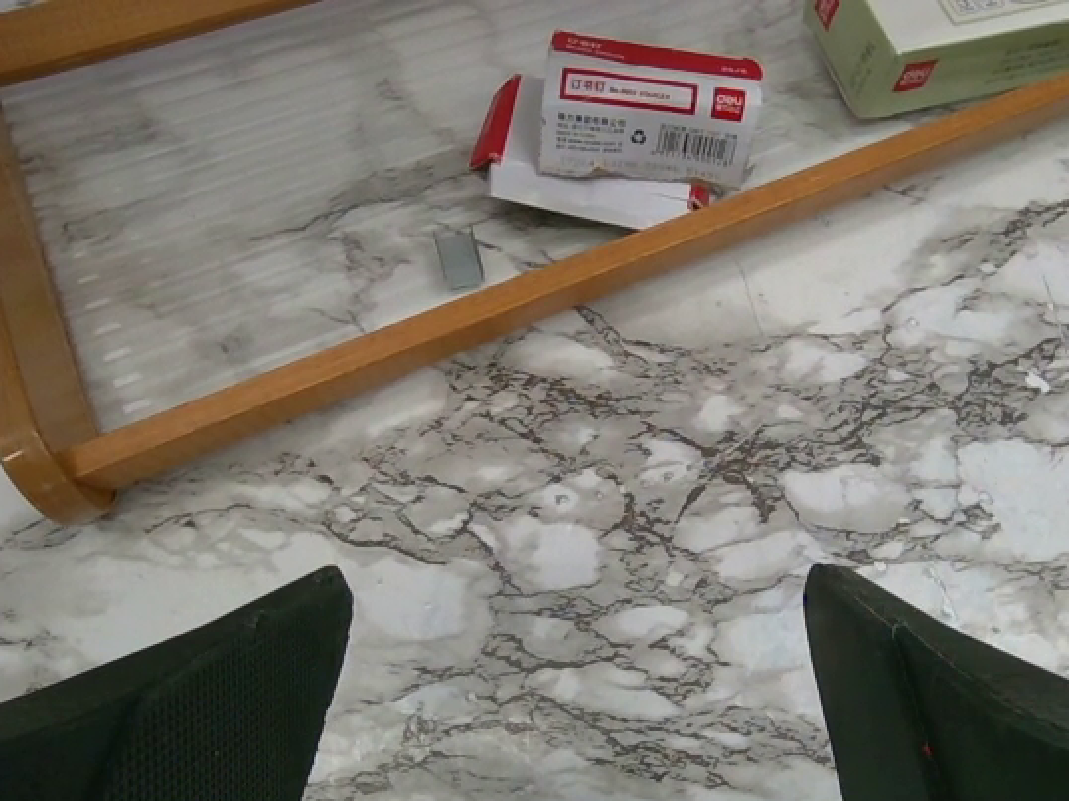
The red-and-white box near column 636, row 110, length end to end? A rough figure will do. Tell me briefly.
It comes to about 3 inches.

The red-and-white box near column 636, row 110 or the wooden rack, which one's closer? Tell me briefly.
The wooden rack, I think.

